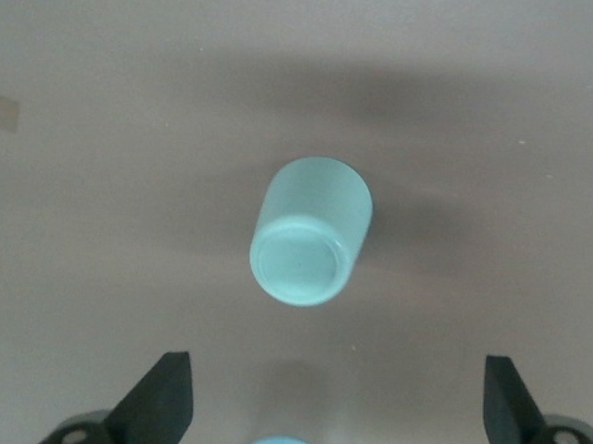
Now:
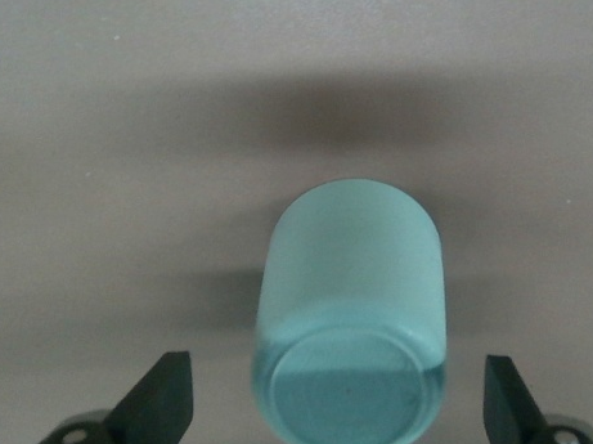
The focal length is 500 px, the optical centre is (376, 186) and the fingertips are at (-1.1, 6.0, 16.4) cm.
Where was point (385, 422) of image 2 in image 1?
[315, 284]
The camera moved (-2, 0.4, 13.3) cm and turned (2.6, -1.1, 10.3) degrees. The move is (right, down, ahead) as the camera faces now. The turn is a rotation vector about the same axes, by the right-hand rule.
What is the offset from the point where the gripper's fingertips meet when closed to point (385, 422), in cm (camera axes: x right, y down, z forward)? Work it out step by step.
In image 1: (315, 284)
Lens distortion: small
With the camera's turn undone = (315, 284) rotated by (-2.6, 1.1, -10.3) degrees = (345, 316)
Parallax in y = 316 − 422 = -106 px
Pixels from centre = 316 − 186 = 130 px
Depth = (focal length × move down − pixels from centre × move ahead) ÷ parallax = (500 × 0.4 − 130 × 13.3) ÷ (-106) = (200 − 1729) ÷ (-106) = -1529 ÷ (-106) = 14.4 cm
Right of the camera = (x − centre x) × depth ÷ focal length = (385 − 376) × 14.4 ÷ 500 = 0.3 cm
Down from the camera = (y − centre y) × depth ÷ focal length = (422 − 186) × 14.4 ÷ 500 = 6.8 cm
Offset = (right, down, depth) − fingertips = (0.3, 6.8, 14.4) − (-1.1, 6.0, 16.4) = (1.4, 0.8, -2.0) cm
Between the fingers? yes
